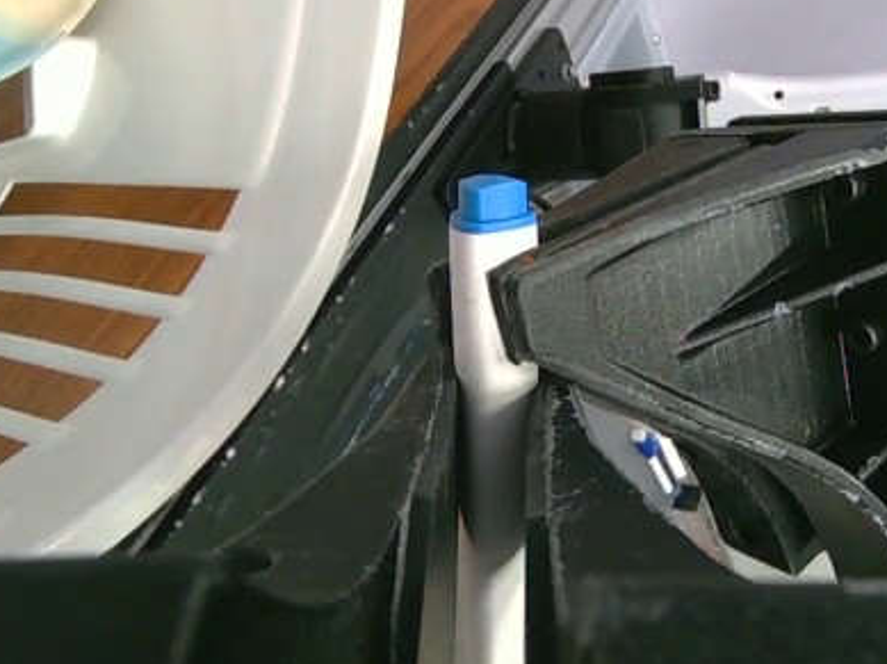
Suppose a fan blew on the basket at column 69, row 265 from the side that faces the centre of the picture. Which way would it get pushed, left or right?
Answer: left
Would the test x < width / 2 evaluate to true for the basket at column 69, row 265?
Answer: yes
